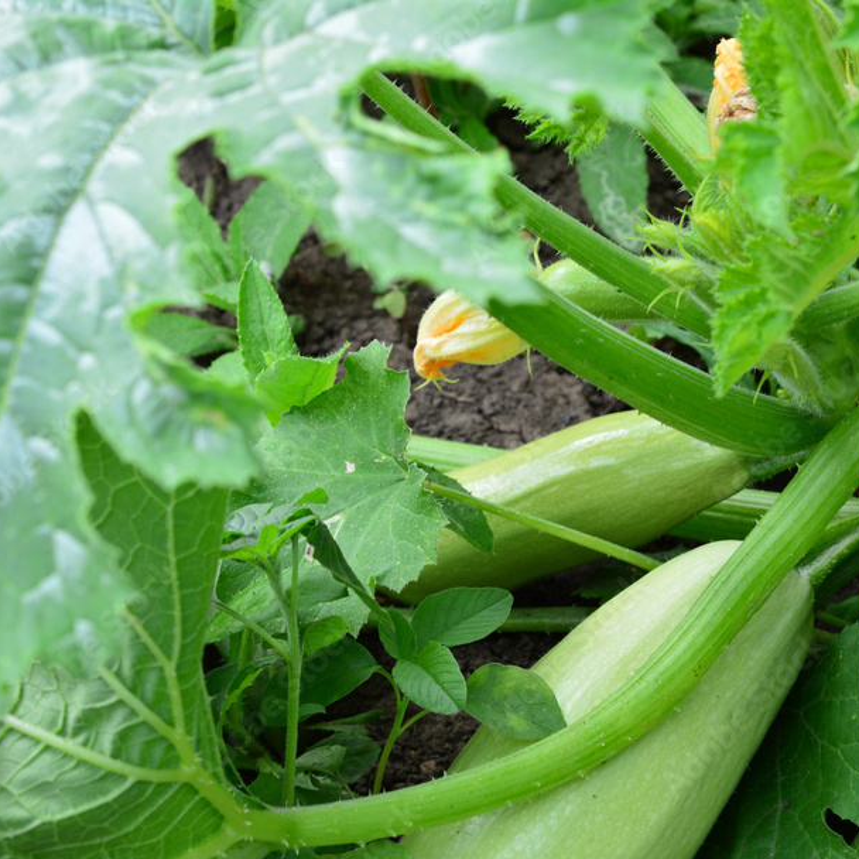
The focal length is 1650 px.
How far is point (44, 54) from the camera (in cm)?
50.4
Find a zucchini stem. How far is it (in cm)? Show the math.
Position in the image: (553, 219)
Edge pixels: (360, 81), (705, 332)
Size in pixels = √((705 - 360)² + (332 - 81)²) = 427 px
Real size ≈ 16.2 cm
Depth = focal length × real size / size in pixels = 1650 × 16.2 / 427 = 62.6 cm
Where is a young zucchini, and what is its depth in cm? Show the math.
Position in the image: (584, 498)
Edge pixels: (400, 594), (733, 452)
Size in pixels = √((733 - 400)² + (594 - 452)²) = 362 px
Real size ≈ 16.3 cm
Depth = focal length × real size / size in pixels = 1650 × 16.3 / 362 = 74.3 cm
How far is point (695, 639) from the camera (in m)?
0.612
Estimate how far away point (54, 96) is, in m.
0.493
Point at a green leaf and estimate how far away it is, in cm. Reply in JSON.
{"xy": [801, 793], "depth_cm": 65.3}
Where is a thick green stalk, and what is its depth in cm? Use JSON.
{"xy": [677, 653], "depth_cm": 60.9}
